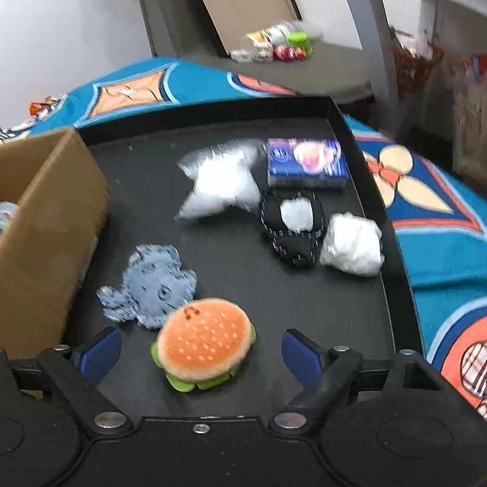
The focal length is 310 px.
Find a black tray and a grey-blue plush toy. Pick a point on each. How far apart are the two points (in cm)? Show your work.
Black tray: at (369, 316), depth ≈ 18.1 cm
Grey-blue plush toy: at (156, 288), depth ≈ 19.9 cm
Gap across the image ≈ 14.3 cm
Depth gap = 19.9 − 18.1 = 1.8 cm
Straight-line distance = √(gap across the image² + depth gap²) = √(14.3² + 1.8²) = 14.4 cm
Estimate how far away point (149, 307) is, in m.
0.20
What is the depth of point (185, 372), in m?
0.15
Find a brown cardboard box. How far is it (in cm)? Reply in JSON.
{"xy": [15, 308], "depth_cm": 15.0}
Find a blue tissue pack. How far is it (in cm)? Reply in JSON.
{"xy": [312, 164], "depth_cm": 23.8}
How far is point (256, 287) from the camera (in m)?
0.21
